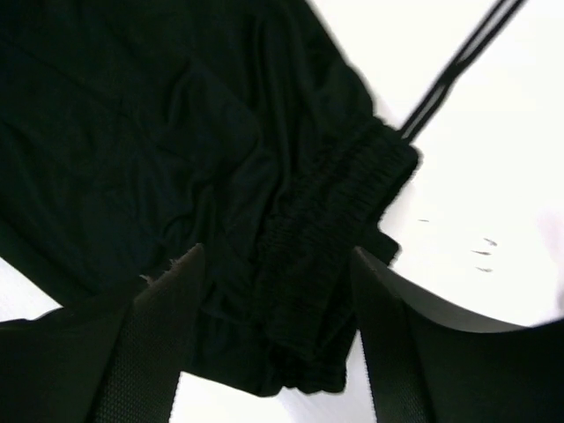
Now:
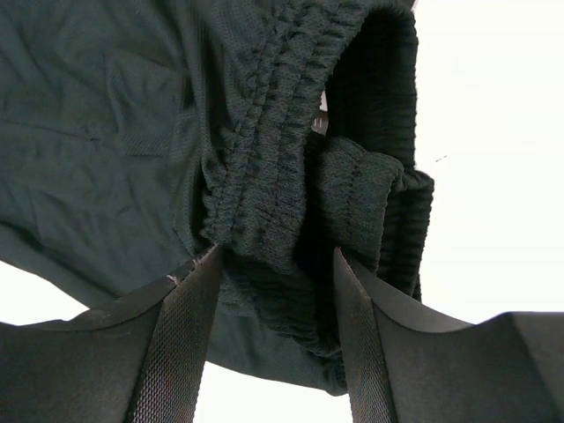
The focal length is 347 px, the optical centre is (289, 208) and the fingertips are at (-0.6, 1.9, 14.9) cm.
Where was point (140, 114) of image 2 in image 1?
[197, 122]
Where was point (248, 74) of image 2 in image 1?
[322, 150]
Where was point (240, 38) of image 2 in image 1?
[328, 126]
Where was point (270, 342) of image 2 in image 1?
[221, 344]
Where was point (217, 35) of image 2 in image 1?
[313, 115]
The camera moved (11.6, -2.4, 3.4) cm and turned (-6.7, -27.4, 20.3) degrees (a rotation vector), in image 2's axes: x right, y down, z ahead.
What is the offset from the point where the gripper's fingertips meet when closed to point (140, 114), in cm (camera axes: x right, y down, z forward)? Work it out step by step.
Match in image 1: (197, 122)
Lens distortion: small
With the camera's turn undone = (197, 122) rotated by (6.7, 27.4, -20.3) degrees = (331, 89)
Disparity in x = 331 - 140 = 191 px
Pixels from centre = 331 - 289 = 42 px
Depth = (focal length × move right - pixels from centre × move ahead) / disparity = (347 × 11.6 - 42 × 3.4) / 191 = (4025.2 - 142.8) / 191 = 3882.4 / 191 = 20.3 cm
Right of the camera ≈ -8.9 cm
Down from the camera ≈ -5.6 cm
From the fingertips = (right, down, depth) - fingertips = (-8.9, -5.6, 20.3) - (-0.6, 1.9, 14.9) = (-8.3, -7.5, 5.4) cm
Would the fingertips close on that exact spot? no
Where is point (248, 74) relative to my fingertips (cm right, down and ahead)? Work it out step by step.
Match in image 1: (322, 150)
Lens distortion: small
With the camera's turn undone = (322, 150) rotated by (6.7, 27.4, -20.3) degrees = (476, 51)
Disparity in x = 476 - 248 = 228 px
Pixels from centre = 476 - 289 = 187 px
Depth = (focal length × move right - pixels from centre × move ahead) / disparity = (347 × 11.6 - 187 × 3.4) / 228 = (4025.2 - 635.8) / 228 = 3389.4 / 228 = 14.9 cm
Right of the camera = (x - centre x) × depth / focal length = (248 - 289) × 14.9 / 347 = -1.8 cm
Down from the camera = (y - centre y) × depth / focal length = (74 - 208) × 14.9 / 347 = -5.8 cm
From the fingertips = (right, down, depth) - fingertips = (-1.8, -5.8, 14.9) - (-0.6, 1.9, 14.9) = (-1.2, -7.7, 0.0) cm
Would the fingertips close on that exact spot? no
